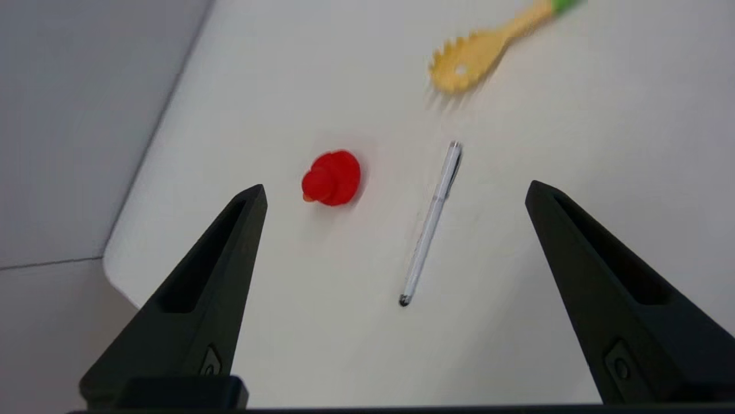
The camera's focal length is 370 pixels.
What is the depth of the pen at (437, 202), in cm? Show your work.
True size ≈ 14.0 cm
Edges: (403, 306), (458, 143)
Size in the image = √((458 − 403)² + (306 − 143)²) = 172 px
Distance = focal length × true size ÷ size in the image = 370 × 14.0 ÷ 172 = 30.1 cm
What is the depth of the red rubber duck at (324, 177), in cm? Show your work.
True size ≈ 4.7 cm
Edges: (304, 177), (360, 177)
Size in the image = 360 − 304 = 56 px
Distance = focal length × true size ÷ size in the image = 370 × 4.7 ÷ 56 = 31.1 cm
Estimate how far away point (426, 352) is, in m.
0.305
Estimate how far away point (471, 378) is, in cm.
29.2
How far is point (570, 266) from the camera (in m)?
0.101
